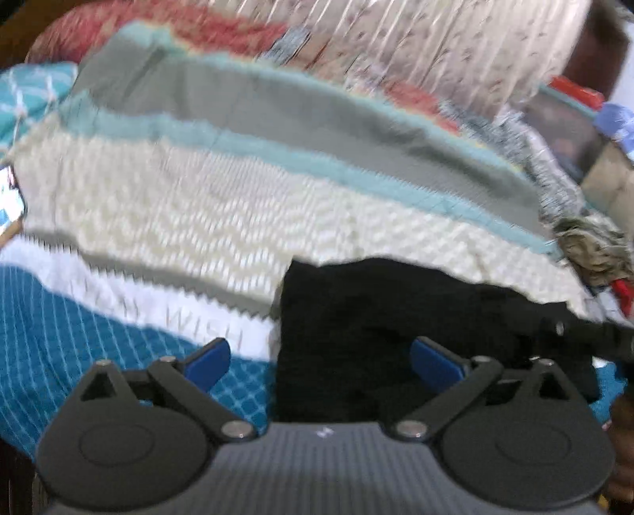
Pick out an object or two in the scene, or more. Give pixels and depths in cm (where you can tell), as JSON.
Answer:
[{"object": "black pants", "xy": [396, 317]}, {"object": "striped bedspread", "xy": [222, 206], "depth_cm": 31.8}, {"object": "curtain", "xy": [455, 52], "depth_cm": 103.0}]

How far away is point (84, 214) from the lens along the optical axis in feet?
0.785

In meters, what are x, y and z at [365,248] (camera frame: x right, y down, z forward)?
(0.052, -0.025, 0.366)

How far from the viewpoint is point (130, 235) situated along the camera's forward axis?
0.245 metres

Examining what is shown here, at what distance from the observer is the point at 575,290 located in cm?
50.3

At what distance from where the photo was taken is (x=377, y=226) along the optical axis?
417 mm

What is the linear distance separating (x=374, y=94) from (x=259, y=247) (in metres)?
0.700

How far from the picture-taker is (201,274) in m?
0.243

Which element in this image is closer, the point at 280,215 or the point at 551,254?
the point at 280,215

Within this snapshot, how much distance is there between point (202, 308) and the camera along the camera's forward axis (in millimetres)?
222

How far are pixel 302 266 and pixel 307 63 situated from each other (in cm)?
86.3

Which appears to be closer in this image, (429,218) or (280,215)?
(280,215)

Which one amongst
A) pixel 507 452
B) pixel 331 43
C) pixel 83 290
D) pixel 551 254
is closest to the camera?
pixel 507 452

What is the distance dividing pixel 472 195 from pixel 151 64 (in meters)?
0.848

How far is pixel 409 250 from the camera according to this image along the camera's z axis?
0.398m

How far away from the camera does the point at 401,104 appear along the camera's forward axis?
78.5 cm

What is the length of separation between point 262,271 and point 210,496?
246mm

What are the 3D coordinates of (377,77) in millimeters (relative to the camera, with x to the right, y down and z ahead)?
(194, -706, 906)
